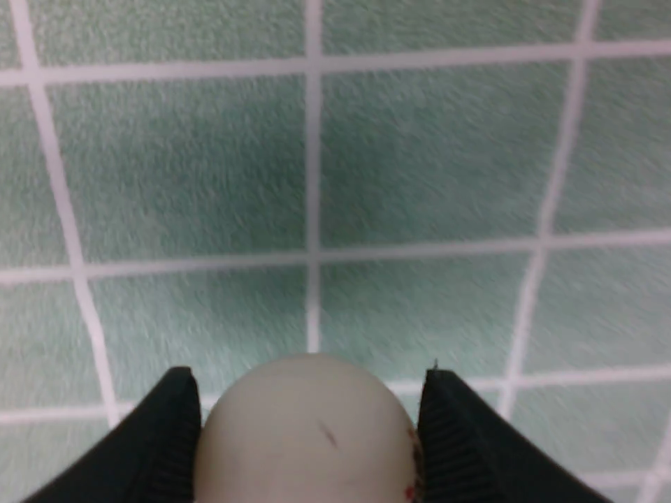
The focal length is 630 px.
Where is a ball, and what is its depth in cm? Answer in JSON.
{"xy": [310, 439], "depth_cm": 9.1}
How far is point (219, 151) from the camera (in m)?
0.10
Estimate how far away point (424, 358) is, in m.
0.12
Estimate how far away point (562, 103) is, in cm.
10.0
